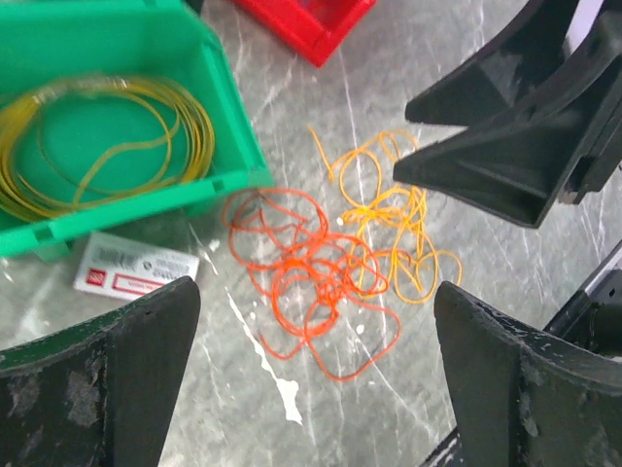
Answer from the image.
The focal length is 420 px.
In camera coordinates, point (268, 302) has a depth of 327mm.
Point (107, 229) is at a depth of 286mm.
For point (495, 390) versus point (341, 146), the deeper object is point (341, 146).
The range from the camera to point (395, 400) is 363mm.
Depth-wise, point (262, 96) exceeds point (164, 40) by 80mm.
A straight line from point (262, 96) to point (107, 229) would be 163mm long.
